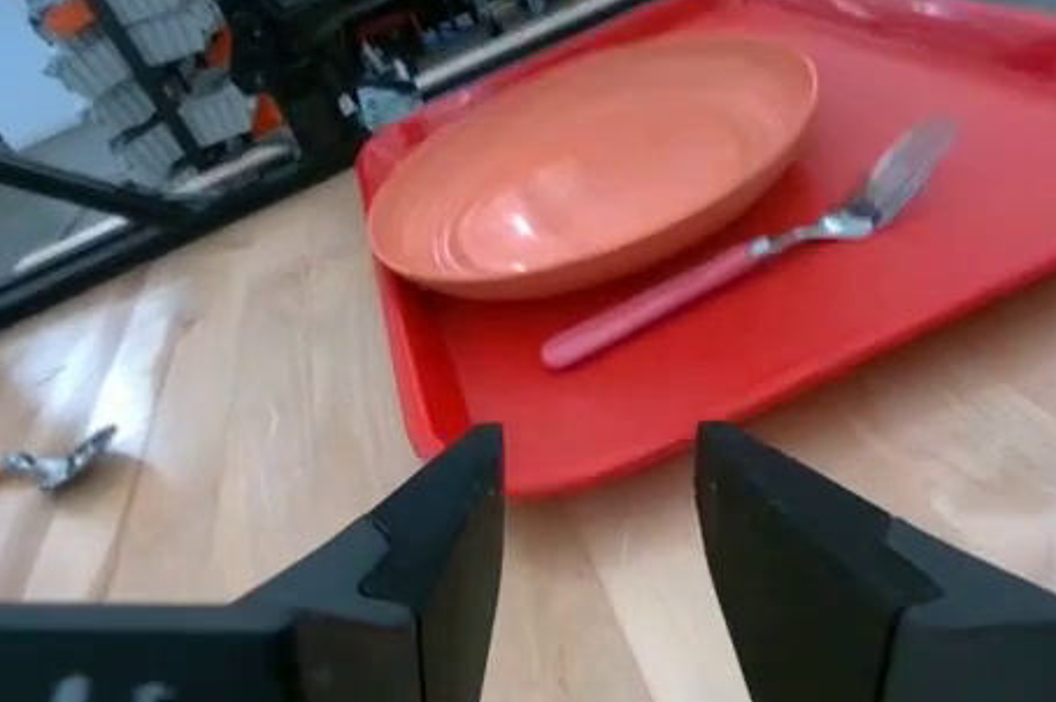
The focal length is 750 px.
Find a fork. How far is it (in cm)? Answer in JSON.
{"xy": [854, 221], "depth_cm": 31.3}
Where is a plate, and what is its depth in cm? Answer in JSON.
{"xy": [596, 168], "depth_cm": 44.2}
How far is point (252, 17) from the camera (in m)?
0.55
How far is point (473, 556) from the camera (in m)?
0.08
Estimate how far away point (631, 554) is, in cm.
23.2
